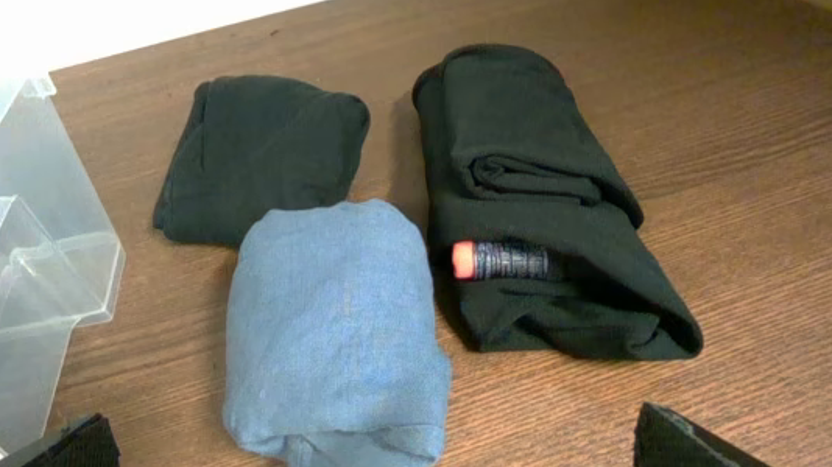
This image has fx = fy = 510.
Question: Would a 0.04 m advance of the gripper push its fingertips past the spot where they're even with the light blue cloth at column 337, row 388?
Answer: no

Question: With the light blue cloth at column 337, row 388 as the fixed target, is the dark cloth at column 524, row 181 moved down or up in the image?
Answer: down

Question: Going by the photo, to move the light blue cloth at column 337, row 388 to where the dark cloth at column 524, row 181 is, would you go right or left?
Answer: right

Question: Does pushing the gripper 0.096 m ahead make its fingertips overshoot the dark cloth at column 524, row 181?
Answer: no

